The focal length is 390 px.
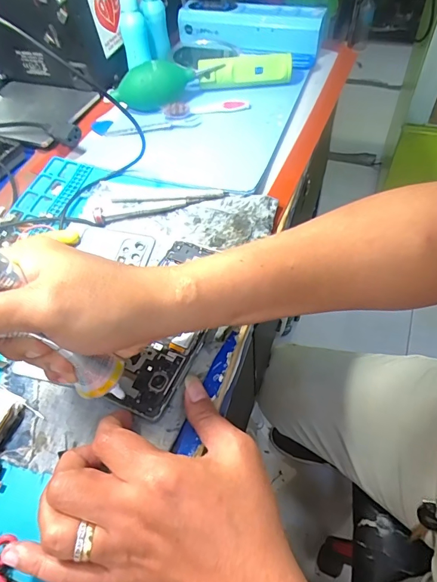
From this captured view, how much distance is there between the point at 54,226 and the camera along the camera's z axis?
1.316ft

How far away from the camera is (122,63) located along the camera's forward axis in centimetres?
54.0

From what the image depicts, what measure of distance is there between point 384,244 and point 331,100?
440mm

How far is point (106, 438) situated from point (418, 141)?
3.672 feet

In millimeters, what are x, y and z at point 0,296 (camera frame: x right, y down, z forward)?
(-114, 3, 206)

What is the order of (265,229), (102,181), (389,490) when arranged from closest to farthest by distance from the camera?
(265,229), (102,181), (389,490)

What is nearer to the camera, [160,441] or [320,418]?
[160,441]

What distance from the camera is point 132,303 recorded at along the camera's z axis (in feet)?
0.735

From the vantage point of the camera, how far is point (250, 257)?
25.8cm

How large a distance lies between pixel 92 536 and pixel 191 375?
0.117m

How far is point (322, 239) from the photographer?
0.267 meters

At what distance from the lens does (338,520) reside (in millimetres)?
918

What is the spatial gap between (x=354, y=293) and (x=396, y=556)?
0.411 meters

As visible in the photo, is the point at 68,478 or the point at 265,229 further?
the point at 265,229

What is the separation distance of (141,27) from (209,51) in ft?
0.383

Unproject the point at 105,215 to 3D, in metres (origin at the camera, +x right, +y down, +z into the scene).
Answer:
(-0.115, -0.077, 0.399)

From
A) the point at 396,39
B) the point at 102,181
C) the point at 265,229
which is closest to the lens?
the point at 265,229

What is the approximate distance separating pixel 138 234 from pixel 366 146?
62.04 inches

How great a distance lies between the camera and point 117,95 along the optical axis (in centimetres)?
47.7

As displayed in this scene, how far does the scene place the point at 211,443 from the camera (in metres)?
0.260

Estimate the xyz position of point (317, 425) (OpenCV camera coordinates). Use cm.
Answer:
(13.6, 18.6, 54.0)

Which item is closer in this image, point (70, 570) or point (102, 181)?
point (70, 570)

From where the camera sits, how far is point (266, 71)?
49.9cm
